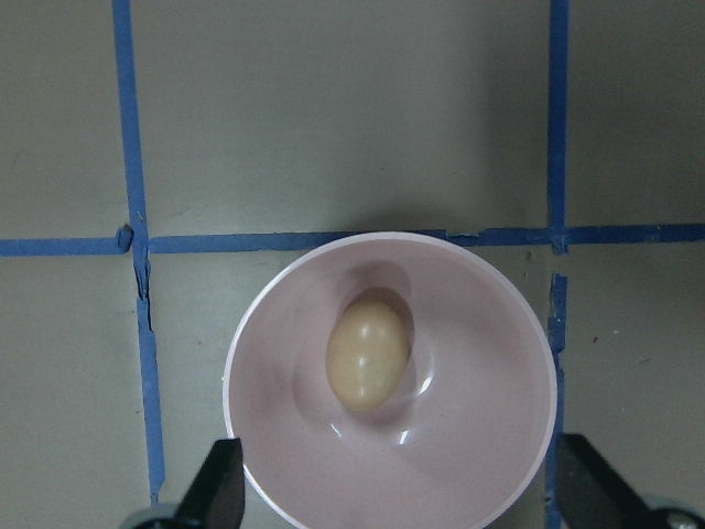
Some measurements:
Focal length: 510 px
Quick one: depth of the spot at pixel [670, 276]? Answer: 0.287 meters
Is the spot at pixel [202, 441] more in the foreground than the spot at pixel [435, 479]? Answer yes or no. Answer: no
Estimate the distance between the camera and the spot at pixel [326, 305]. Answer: 0.280 meters
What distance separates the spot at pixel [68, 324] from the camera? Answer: 0.299 meters
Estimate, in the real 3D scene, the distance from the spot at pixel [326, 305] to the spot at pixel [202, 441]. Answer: 0.116 meters
